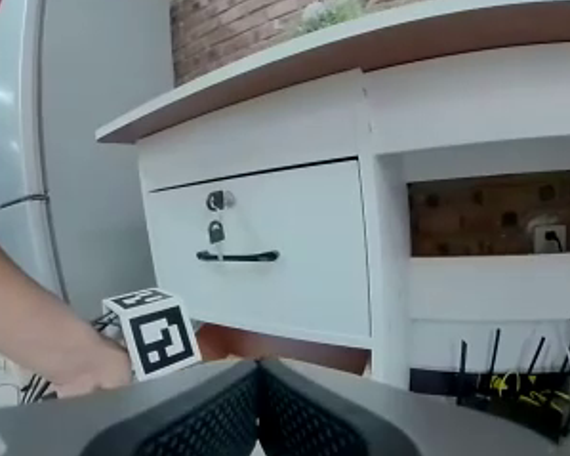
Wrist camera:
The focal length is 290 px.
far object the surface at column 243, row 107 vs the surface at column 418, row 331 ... surface at column 418, row 331
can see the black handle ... 1
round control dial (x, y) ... Can't see any round control dial
